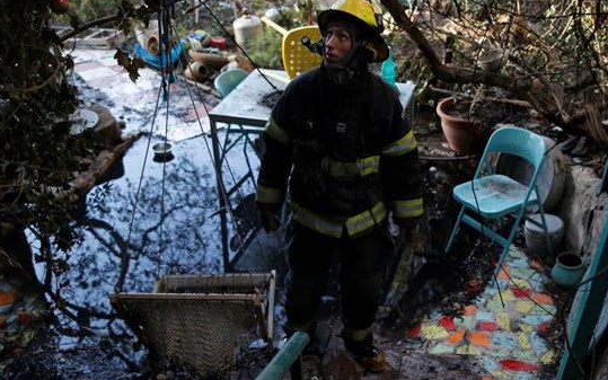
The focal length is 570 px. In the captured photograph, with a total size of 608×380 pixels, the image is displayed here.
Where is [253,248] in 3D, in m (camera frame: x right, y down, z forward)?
(-0.44, 0.51, 5.18)

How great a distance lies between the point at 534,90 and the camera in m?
5.16

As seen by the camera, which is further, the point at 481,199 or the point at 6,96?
the point at 481,199

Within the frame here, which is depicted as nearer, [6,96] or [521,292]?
[6,96]

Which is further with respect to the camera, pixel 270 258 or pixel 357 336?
pixel 270 258

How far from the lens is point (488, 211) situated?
4410 millimetres

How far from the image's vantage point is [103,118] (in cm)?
683

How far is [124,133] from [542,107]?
4966 millimetres

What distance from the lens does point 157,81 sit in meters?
9.04

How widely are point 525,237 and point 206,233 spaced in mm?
2834

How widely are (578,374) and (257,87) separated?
147 inches

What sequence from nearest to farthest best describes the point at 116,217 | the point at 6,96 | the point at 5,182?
the point at 6,96 < the point at 5,182 < the point at 116,217

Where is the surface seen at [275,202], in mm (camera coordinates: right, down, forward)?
(-171, 72, 3635)

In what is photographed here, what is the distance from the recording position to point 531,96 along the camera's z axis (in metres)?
5.14

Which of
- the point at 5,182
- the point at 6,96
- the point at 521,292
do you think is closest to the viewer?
the point at 6,96

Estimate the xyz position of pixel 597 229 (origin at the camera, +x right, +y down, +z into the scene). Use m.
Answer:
(2.21, 0.30, 4.20)

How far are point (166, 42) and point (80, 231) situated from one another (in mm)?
3222

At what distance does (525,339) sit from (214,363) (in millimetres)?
2103

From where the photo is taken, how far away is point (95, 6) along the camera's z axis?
9.27 m

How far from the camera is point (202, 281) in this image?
392cm

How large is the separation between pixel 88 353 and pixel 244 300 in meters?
1.44

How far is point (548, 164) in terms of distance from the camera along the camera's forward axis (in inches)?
193

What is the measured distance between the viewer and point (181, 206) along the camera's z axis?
5.83 m
